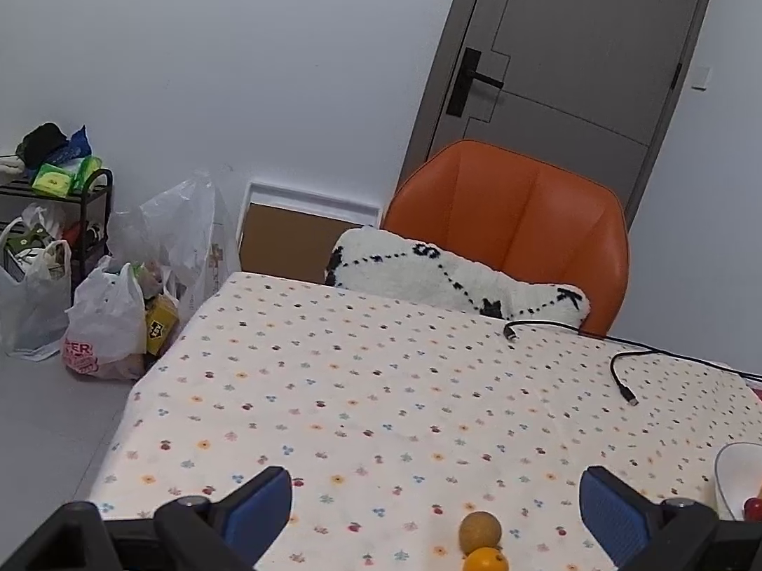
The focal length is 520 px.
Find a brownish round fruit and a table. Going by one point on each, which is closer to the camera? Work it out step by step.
Brownish round fruit: pixel (480, 531), depth: about 29.2 cm
Table: pixel (373, 387), depth: about 42.5 cm
Comparison: 29.2 < 42.5
Answer: brownish round fruit
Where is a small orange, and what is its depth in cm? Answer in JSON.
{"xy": [484, 567], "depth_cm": 26.9}
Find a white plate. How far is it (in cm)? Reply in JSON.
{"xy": [735, 468], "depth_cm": 41.9}
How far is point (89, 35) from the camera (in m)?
1.226
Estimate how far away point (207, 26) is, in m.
1.319
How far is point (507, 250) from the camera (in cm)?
103.1
